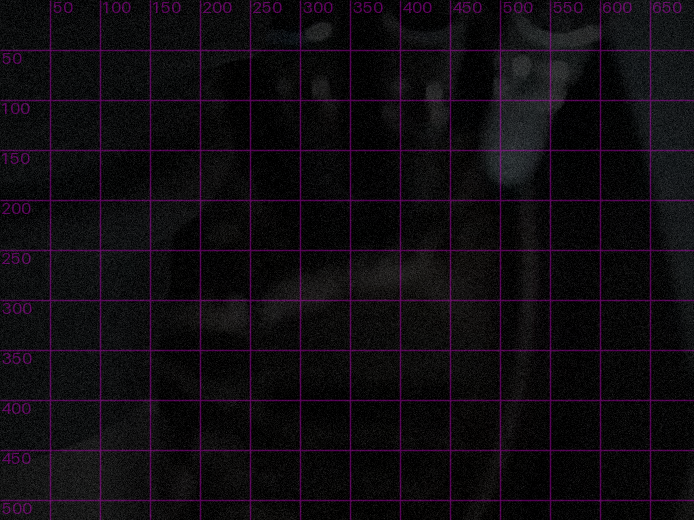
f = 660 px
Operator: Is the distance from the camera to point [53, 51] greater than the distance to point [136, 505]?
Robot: no
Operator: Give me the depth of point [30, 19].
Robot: about 39 mm
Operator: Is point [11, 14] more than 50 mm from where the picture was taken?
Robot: no
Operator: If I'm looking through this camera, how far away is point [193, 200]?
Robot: about 54 mm
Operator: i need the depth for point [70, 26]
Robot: about 40 mm
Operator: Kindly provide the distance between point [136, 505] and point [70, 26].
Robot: about 43 mm
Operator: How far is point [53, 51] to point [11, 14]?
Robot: about 3 mm
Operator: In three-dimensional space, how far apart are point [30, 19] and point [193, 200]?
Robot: about 18 mm
